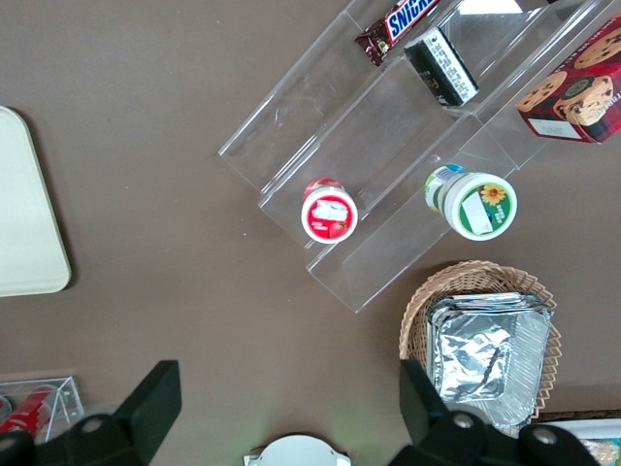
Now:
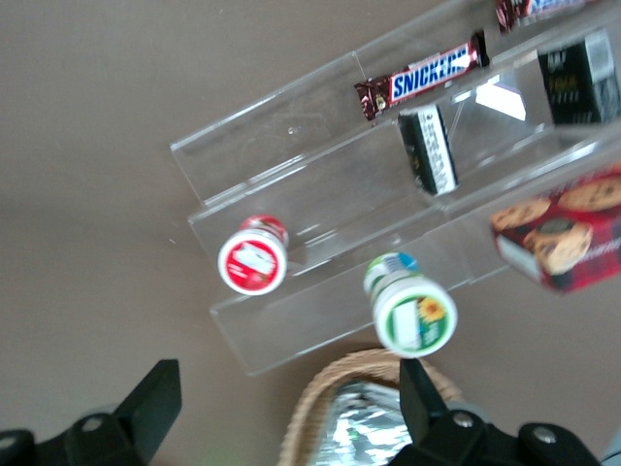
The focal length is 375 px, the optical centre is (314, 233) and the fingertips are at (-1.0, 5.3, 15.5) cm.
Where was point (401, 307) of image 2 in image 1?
[467, 200]
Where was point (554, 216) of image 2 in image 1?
[573, 81]
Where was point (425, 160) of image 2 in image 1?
[443, 77]
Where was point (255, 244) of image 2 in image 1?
[326, 198]
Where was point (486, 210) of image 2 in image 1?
[511, 102]
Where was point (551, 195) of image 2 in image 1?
[565, 65]
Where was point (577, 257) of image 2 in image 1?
[606, 104]
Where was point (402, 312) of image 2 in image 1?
[469, 203]
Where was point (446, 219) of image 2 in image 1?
[478, 123]
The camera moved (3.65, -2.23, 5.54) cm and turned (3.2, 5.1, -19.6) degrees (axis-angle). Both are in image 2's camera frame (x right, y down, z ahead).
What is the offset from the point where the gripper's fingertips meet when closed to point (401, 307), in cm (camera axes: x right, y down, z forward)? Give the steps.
In image 1: (467, 200)
Lens distortion: small
Corrected for the turn = (467, 200) rotated by (-3.2, -5.1, 19.6) degrees = (429, 267)
Parallax in y = 267 - 307 = -40 px
Pixels from centre = 267 - 233 = 34 px
Depth = (focal length · move down - pixels from centre · move ahead) / parallax = (375 · (-2.23) - 34 · 5.54) / (-40) = (-836.25 - 188.36) / (-40) = -1024.61 / (-40) = 25.6 cm
Right of the camera = (x - centre x) · depth / focal length = (401 - 314) · 25.6 / 375 = 5.9 cm
Down from the camera = (y - centre y) · depth / focal length = (307 - 233) · 25.6 / 375 = 5.1 cm
Offset = (right, down, depth) - fingertips = (5.9, 5.1, 25.6) - (-1.0, 5.3, 15.5) = (6.9, -0.2, 10.1) cm
Between the fingers? no
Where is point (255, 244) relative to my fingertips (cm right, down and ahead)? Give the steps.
In image 1: (326, 198)
Lens distortion: small
Corrected for the turn = (326, 198) rotated by (-3.2, -5.1, 19.6) degrees = (301, 219)
Parallax in x = 301 - 255 = 46 px
Pixels from centre = 301 - 314 = -13 px
Depth = (focal length · move right - pixels from centre · move ahead) / parallax = (375 · 3.65 - (-13) · 5.54) / 46 = (1368.75 - (-72.02)) / 46 = 1440.77 / 46 = 31.3 cm
Right of the camera = (x - centre x) · depth / focal length = (255 - 314) · 31.3 / 375 = -4.9 cm
Down from the camera = (y - centre y) · depth / focal length = (244 - 233) · 31.3 / 375 = 0.9 cm
Offset = (right, down, depth) - fingertips = (-4.9, 0.9, 31.3) - (-1.0, 5.3, 15.5) = (-3.9, -4.4, 15.8) cm
Between the fingers? no
